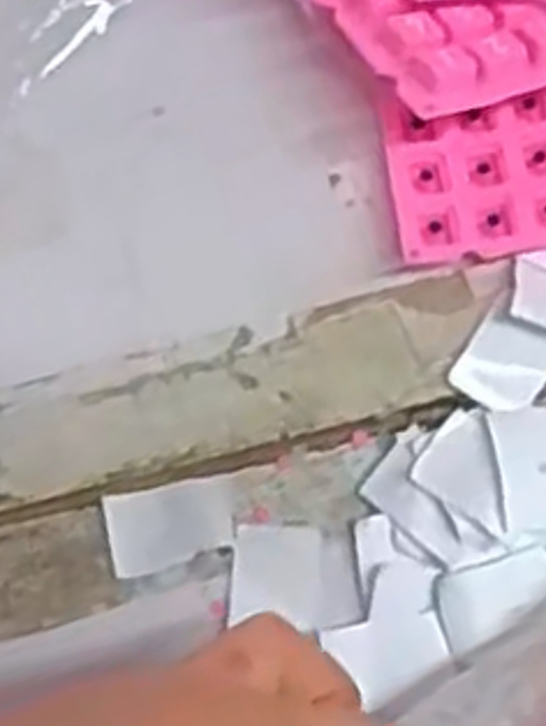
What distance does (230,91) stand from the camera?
0.356 m

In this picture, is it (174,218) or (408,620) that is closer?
(408,620)

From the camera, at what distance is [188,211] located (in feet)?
1.136

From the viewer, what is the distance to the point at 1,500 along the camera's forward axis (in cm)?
32.2

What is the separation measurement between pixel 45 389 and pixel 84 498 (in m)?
0.027

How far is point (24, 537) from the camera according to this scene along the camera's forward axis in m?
0.330

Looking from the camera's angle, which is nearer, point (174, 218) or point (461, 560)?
point (461, 560)

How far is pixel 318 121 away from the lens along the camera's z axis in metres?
0.352

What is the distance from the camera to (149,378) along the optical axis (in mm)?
329

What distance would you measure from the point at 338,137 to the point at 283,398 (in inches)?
2.82

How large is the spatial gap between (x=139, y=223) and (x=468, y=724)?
146mm

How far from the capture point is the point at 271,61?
0.358m

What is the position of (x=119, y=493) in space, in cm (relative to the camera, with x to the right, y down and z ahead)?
(-3.6, 3.1, 32.9)

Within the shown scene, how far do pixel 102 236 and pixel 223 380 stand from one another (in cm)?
4.9

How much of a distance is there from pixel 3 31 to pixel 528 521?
7.20 inches

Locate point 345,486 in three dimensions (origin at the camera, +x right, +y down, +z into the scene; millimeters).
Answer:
(17, 29, 328)

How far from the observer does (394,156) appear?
33.7 centimetres

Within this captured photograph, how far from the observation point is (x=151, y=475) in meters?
0.326

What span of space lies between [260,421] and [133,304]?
44 millimetres

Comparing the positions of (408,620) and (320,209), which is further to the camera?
(320,209)

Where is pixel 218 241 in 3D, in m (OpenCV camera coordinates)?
(-0.013, -0.030, 0.343)
